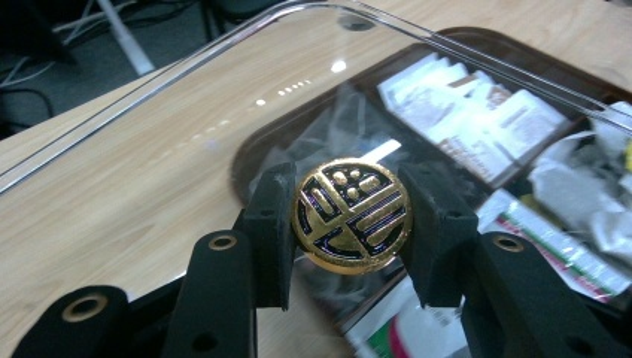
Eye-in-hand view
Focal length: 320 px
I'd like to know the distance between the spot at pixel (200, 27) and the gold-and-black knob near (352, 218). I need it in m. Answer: I'd say 1.746 metres.
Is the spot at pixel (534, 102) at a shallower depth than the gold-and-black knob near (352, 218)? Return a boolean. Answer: False
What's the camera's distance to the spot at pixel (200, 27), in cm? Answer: Estimated at 156.2 centimetres.
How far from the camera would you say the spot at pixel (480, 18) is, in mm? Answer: Around 392 millimetres.
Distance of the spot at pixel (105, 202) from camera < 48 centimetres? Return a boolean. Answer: True
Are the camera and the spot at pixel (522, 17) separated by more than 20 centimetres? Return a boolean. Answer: True
